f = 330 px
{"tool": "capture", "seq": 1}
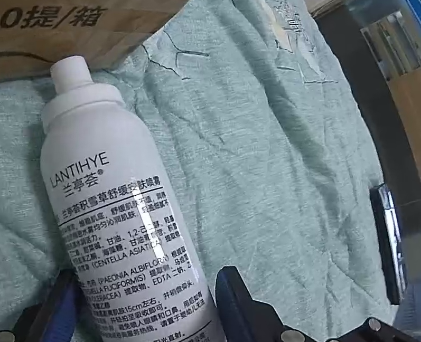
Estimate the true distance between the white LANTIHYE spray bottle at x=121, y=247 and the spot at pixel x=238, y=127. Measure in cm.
Straight line: 13.5 cm.

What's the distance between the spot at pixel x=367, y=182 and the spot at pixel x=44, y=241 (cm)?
39.1 cm or so.

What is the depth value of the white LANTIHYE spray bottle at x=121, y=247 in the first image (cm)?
Approximately 9.1 cm.

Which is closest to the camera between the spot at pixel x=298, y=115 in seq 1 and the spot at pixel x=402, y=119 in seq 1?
The spot at pixel x=298, y=115 in seq 1 is closer.

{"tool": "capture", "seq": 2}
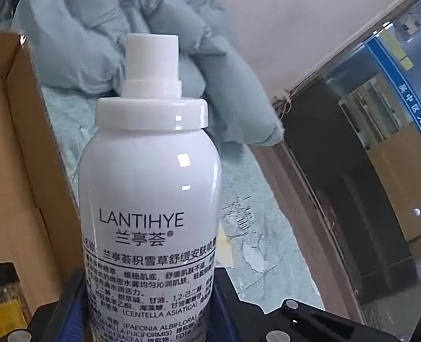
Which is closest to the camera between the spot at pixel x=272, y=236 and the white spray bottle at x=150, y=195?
Closer: the white spray bottle at x=150, y=195

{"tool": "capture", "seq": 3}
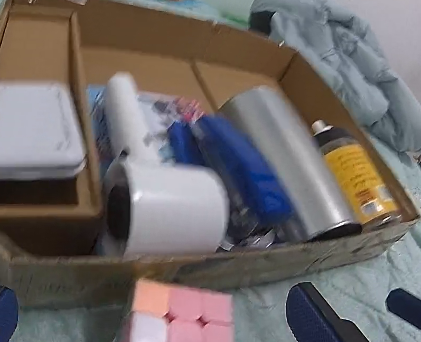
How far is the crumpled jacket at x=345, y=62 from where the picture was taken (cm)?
58.8 cm from the camera.

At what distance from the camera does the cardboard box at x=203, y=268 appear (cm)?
17.6 cm.

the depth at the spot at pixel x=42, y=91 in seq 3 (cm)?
I'd say 20.5 cm.

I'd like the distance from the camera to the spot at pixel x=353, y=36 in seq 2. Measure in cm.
Roughly 195.3 cm from the viewpoint.

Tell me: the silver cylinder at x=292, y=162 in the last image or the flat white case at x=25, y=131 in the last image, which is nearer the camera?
The closer one is the flat white case.

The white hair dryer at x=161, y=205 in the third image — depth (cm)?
About 15.4 cm.

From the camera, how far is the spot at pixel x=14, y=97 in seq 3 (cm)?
Roughly 19.0 cm from the viewpoint.

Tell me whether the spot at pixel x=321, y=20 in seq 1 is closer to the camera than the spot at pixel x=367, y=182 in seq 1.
no

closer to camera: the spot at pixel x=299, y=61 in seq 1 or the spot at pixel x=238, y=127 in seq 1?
I'd say the spot at pixel x=238, y=127 in seq 1.

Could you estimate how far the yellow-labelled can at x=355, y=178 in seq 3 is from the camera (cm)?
Depth: 28.2 cm.

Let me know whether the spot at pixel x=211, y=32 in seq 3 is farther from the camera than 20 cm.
yes

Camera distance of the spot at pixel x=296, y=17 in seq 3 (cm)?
It's about 57.8 cm away.

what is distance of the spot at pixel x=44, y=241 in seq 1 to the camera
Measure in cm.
It's about 10.4 cm away.

